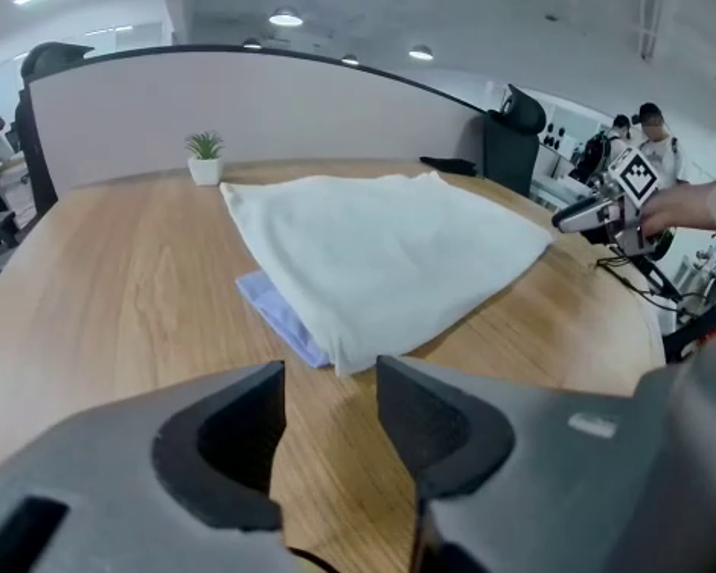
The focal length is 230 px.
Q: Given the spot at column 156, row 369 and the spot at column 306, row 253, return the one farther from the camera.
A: The spot at column 306, row 253
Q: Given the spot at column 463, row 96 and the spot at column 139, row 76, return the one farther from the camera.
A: The spot at column 463, row 96
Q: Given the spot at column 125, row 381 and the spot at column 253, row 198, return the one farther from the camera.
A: The spot at column 253, row 198
